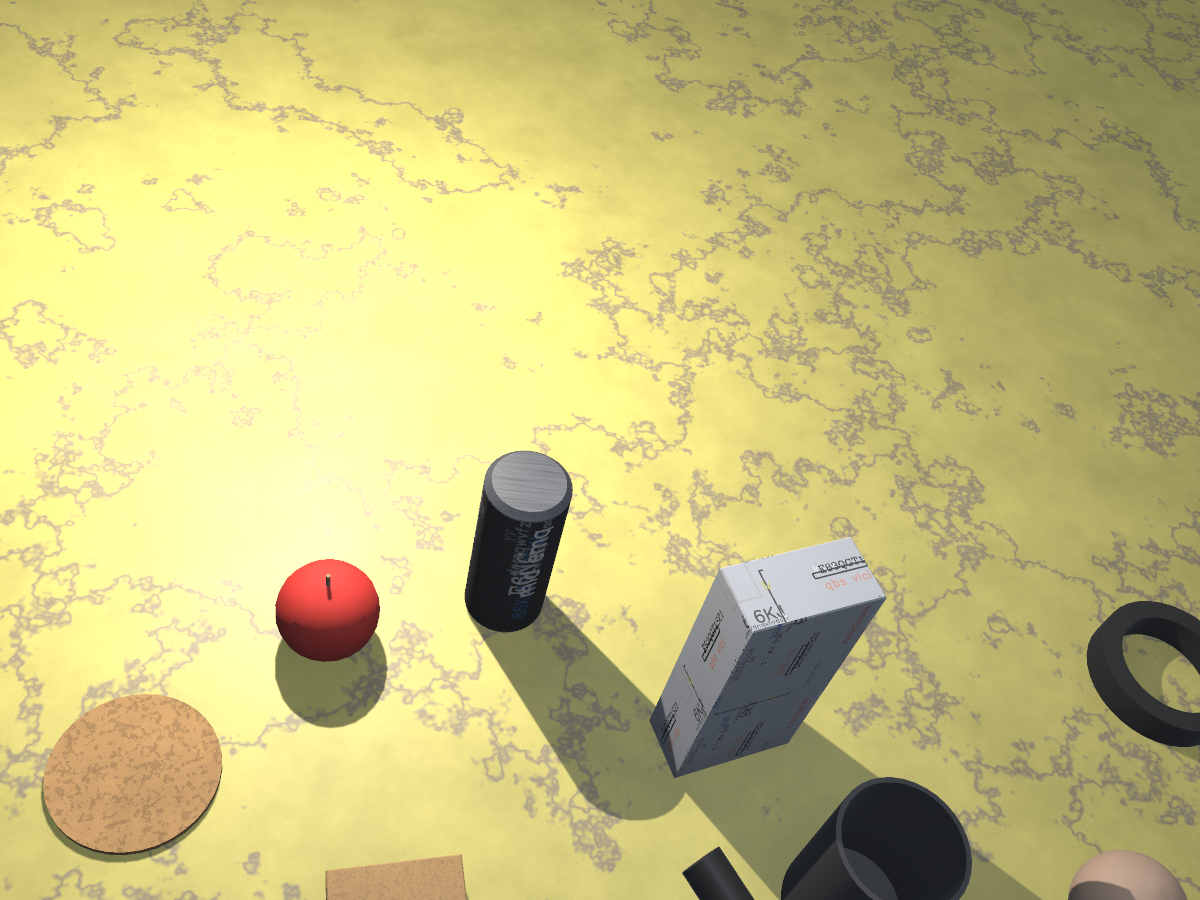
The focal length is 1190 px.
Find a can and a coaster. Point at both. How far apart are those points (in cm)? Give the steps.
Can: at (516, 539), depth ~ 70.4 cm
Coaster: at (132, 774), depth ~ 68.3 cm
Difference in the image plane ~ 25.6 cm
Depth difference = 70.4 - 68.3 = 2.1 cm
Straight-line distance = sqrt(difference in the image plane**2 + depth difference**2) = sqrt(25.6**2 + 2.1**2) = 25.7 cm
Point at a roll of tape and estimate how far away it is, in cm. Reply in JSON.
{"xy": [1123, 683], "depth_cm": 82.5}
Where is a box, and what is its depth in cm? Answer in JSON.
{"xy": [763, 653], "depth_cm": 63.7}
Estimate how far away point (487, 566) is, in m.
0.736
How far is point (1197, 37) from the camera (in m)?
1.518
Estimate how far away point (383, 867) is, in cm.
65.9
